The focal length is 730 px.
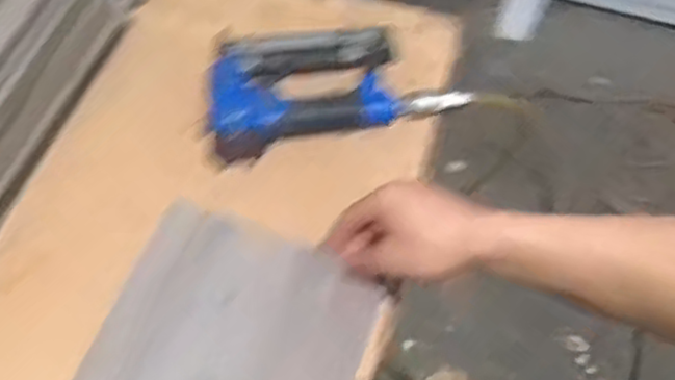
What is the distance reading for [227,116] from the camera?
2.193 feet

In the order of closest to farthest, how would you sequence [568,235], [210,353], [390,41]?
1. [568,235]
2. [210,353]
3. [390,41]

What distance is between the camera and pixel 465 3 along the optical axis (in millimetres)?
2106

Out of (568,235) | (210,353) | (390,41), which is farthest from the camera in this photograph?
(390,41)

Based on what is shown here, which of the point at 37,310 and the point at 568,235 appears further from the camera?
the point at 37,310

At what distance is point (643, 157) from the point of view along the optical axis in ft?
5.83

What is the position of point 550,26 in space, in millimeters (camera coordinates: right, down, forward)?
(617, -475, 2134)

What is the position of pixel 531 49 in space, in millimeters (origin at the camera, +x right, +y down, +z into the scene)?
(575, -418, 2181)

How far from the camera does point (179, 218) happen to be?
60.6 cm

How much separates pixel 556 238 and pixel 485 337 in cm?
116.3

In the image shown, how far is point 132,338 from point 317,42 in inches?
13.79

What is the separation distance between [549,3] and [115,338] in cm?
187.1

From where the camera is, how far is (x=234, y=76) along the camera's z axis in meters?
0.68

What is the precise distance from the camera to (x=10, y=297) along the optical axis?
641 mm

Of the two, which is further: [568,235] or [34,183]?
[34,183]

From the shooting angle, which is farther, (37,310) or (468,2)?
(468,2)

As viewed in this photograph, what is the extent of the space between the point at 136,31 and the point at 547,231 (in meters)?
0.50

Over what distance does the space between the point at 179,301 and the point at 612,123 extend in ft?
4.83

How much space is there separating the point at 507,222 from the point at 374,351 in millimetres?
160

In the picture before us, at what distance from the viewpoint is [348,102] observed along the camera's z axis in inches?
27.89

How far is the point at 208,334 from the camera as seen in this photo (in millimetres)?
555

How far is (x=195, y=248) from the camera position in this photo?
1.918ft

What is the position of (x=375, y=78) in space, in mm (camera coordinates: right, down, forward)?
(38, -110, 721)
